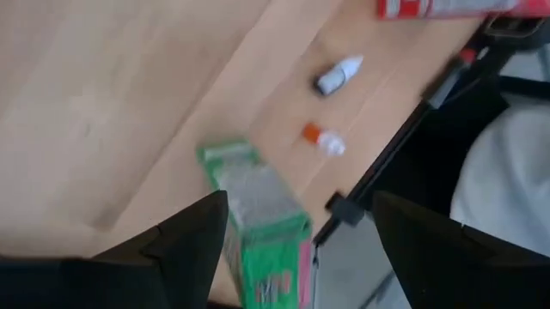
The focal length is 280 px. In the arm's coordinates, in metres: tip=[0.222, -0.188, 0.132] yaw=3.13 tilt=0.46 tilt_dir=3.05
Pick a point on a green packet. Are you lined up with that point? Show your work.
Green packet: pixel (268, 233)
Going straight down, the gripper lands at: (213, 123)
Error right in the picture ~ -0.006 m (measured in the arm's xy plane; from this camera angle, the point appears right of the landing spot)
Error up in the picture ~ -0.026 m
Picture right, in the arm's axes = (cos(yaw), sin(yaw)) = (cos(3.13), sin(3.13)) = (-1.000, 0.012)
Picture up, in the arm's axes = (-sin(yaw), cos(yaw)) = (-0.012, -1.000)
Move = error right * picture right + error up * picture up = -0.006 * (-1.000, 0.012) + (-0.026) * (-0.012, -1.000) = (0.006, 0.026) m
Target = tip + move = (0.222, -0.188) + (0.006, 0.026) = (0.228, -0.162) m
Length of the move = sqrt(0.006**2 + 0.026**2) = 0.027 m
Lined up (within 0.02 m)? 0.027 >= 0.02, so no
